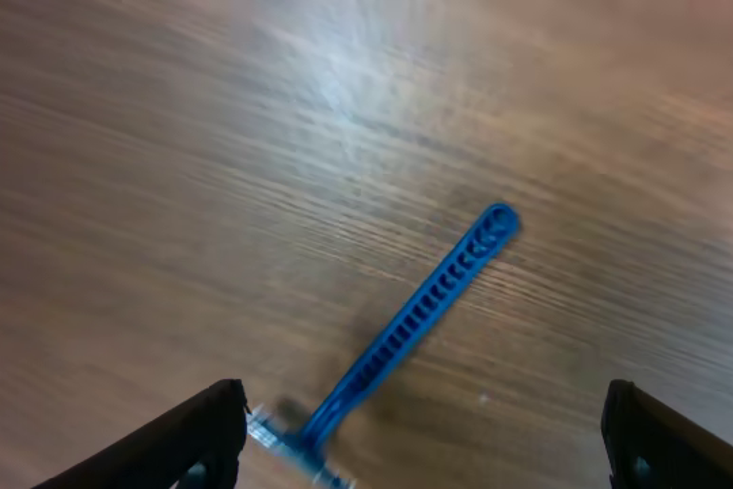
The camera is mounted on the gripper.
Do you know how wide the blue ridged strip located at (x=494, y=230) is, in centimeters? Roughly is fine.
Best guess: 1 cm.
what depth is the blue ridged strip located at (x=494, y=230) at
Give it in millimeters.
138 mm from the camera.
